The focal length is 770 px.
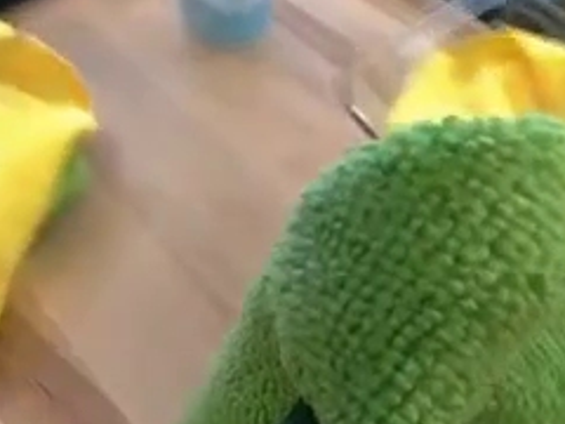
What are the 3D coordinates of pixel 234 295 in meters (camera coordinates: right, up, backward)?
(-0.023, -0.041, -0.372)

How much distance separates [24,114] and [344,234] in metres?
0.34

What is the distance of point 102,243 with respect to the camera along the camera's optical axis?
0.40m

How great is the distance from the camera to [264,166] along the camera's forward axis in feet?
1.41

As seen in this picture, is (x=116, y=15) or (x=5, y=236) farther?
(x=116, y=15)

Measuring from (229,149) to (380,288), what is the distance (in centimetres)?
35.6

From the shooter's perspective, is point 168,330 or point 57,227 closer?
point 168,330

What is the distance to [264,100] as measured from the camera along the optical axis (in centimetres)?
46.3

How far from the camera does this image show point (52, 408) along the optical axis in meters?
0.34

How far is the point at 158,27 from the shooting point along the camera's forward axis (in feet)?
1.69

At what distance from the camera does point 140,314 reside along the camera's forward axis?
0.37m

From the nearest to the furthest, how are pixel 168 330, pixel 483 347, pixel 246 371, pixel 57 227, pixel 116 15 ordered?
1. pixel 483 347
2. pixel 246 371
3. pixel 168 330
4. pixel 57 227
5. pixel 116 15

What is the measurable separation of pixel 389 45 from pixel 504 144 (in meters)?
0.41

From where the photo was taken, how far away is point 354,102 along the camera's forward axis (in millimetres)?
457

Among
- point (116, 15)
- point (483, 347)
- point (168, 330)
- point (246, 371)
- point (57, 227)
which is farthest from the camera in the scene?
point (116, 15)

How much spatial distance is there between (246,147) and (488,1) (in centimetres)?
19.2

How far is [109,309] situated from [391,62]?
23.1 centimetres

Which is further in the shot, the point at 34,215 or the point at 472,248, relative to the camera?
the point at 34,215

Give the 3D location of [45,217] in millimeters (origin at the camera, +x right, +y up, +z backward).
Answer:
(-126, -4, -412)

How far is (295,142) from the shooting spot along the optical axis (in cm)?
44.0

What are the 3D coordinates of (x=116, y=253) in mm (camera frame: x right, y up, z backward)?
(-85, -22, -395)

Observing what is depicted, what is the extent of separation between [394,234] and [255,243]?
0.31 meters

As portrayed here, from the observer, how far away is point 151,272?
1.264 ft
